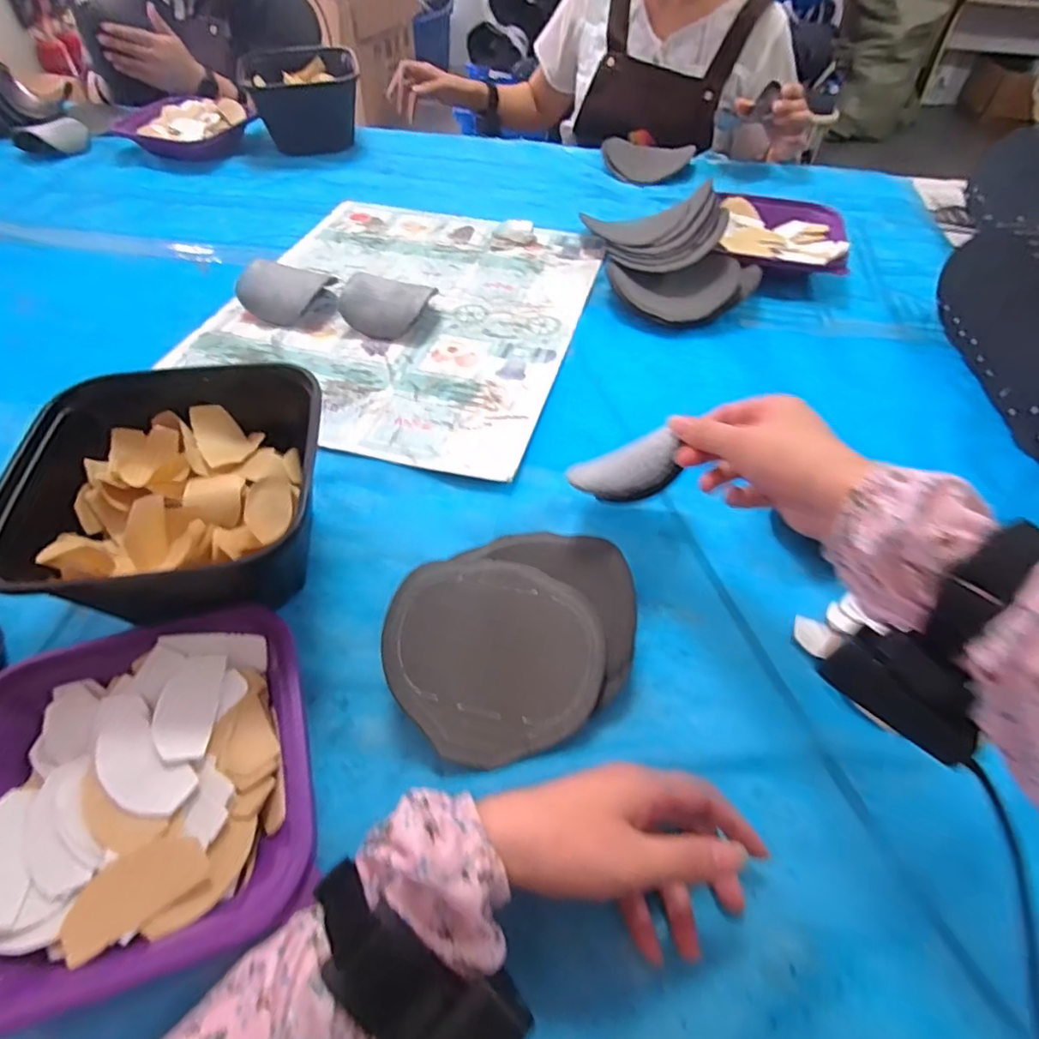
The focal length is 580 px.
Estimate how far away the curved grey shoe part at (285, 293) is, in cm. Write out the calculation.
Endpoints: (235, 293), (336, 281)
Physical size ~ 11.5 cm
Size in pixels = sqrt((336 - 235)**2 + (293 - 281)**2) = 102 px
Distance from the camera = focal length * physical size / size in pixels = 580 * 11.5 / 102 = 65.4 cm
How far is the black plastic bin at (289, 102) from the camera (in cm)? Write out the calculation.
Endpoints: (245, 88), (357, 88)
Physical size ~ 19.1 cm
Size in pixels = 357 - 245 = 112 px
Distance from the camera = focal length * physical size / size in pixels = 580 * 19.1 / 112 = 98.9 cm
